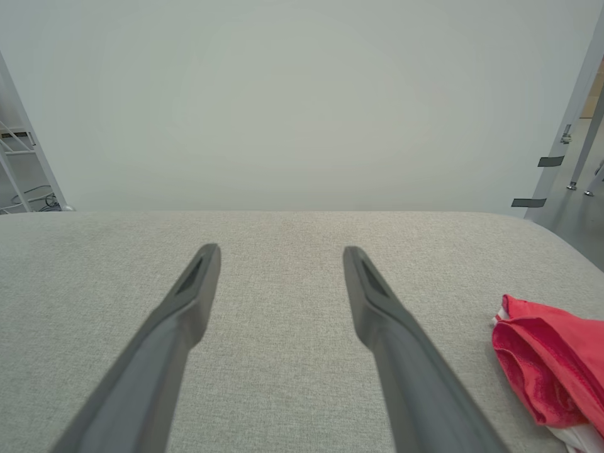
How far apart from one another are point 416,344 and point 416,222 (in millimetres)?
438

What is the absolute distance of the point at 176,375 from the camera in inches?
2.74

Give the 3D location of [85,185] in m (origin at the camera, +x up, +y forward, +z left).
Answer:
(0.112, 0.782, 0.587)

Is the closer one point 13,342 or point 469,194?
point 13,342

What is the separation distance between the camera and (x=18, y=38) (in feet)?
1.948

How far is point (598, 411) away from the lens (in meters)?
0.202

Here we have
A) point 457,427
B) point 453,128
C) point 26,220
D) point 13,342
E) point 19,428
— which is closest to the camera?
point 457,427

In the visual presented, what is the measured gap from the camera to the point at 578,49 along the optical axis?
1.764ft

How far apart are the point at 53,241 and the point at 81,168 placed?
420 millimetres

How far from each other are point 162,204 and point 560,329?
2.606ft

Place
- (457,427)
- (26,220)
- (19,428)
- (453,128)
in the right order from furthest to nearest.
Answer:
1. (453,128)
2. (26,220)
3. (19,428)
4. (457,427)

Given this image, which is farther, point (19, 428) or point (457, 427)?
point (19, 428)

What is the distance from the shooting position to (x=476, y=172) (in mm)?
674

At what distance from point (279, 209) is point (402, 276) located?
0.441m

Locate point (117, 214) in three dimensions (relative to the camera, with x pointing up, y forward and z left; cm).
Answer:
(2.2, 52.3, 33.0)

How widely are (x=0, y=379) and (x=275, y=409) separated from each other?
0.831 ft

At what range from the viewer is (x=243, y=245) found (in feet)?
1.369

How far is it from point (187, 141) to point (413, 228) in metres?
0.517

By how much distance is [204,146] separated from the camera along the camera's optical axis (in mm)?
691

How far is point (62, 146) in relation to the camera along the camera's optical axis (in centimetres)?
72.8

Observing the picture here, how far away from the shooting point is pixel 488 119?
0.616 metres

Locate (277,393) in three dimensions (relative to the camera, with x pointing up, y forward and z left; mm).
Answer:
(-134, 247, 19)

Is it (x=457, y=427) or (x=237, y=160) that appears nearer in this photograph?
(x=457, y=427)
